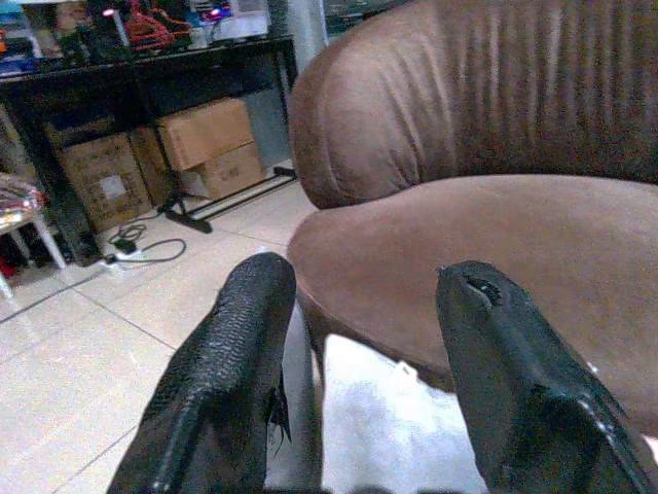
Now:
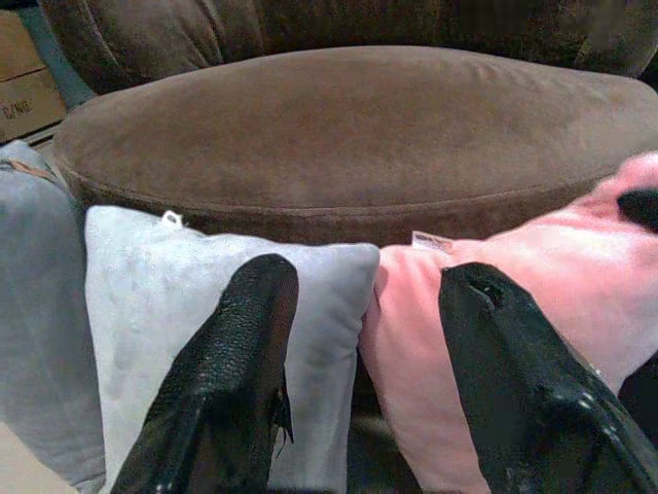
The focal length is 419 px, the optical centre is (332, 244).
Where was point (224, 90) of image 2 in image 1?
[439, 248]
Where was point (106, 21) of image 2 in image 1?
[337, 159]
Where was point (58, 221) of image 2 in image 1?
[296, 337]
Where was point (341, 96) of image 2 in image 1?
[550, 275]
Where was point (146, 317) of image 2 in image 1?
[375, 460]
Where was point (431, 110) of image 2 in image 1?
[646, 309]
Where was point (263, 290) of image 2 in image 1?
on the gripper
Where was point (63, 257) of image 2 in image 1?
[295, 366]
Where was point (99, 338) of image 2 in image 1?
[329, 456]
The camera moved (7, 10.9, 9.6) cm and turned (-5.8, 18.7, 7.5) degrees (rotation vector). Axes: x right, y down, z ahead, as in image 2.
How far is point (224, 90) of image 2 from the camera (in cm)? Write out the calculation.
In image 1: (439, 248)
Lens distortion: small
Without the rotation = (439, 248) rotated by (5.8, -18.7, -7.5) degrees = (297, 201)
Disparity in y = 201 - 90 = 111 px
Pixels from centre = 201 - 244 = -43 px
Depth = (focal length * move down - pixels from centre * move ahead) / disparity = (419 * 10.9 - (-43) * 9.6) / 111 = (4567.1 - (-412.8)) / 111 = 4979.9 / 111 = 44.9 cm
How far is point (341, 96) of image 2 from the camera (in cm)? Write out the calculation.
In image 1: (550, 275)
Lens distortion: small
Without the rotation = (550, 275) rotated by (5.8, -18.7, -7.5) degrees = (396, 214)
Disparity in y = 214 - 96 = 118 px
Pixels from centre = 214 - 244 = -30 px
Depth = (focal length * move down - pixels from centre * move ahead) / disparity = (419 * 10.9 - (-30) * 9.6) / 118 = (4567.1 - (-288)) / 118 = 4855.1 / 118 = 41.1 cm
